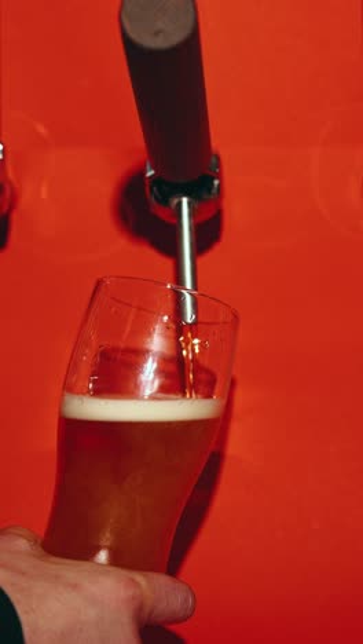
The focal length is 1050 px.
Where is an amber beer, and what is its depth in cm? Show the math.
Pixel: (127, 475)
Endpoints: (76, 557), (173, 398)
Apparent size = √((173 - 76)² + (557 - 398)²) = 186 px
Physical size ≈ 9.4 cm
Depth = focal length × physical size / apparent size = 1050 × 9.4 / 186 = 53.1 cm
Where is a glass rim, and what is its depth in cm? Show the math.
Pixel: (171, 288)
Endpoints: (96, 278), (238, 313)
Apparent size = √((238 - 96)² + (313 - 278)²) = 146 px
Physical size ≈ 7.8 cm
Depth = focal length × physical size / apparent size = 1050 × 7.8 / 146 = 56.1 cm
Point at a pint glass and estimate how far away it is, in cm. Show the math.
Pixel: (136, 420)
Endpoints: (101, 560), (172, 285)
Apparent size = √((172 - 101)² + (560 - 285)²) = 284 px
Physical size ≈ 14.5 cm
Depth = focal length × physical size / apparent size = 1050 × 14.5 / 284 = 53.6 cm
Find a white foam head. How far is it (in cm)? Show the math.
Pixel: (139, 409)
Endpoints: (61, 408), (222, 409)
Apparent size = √((222 - 61)² + (409 - 408)²) = 161 px
Physical size ≈ 8.0 cm
Depth = focal length × physical size / apparent size = 1050 × 8.0 / 161 = 52.2 cm
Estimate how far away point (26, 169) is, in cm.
69.9
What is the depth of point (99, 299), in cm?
55.9
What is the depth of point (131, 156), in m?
0.69
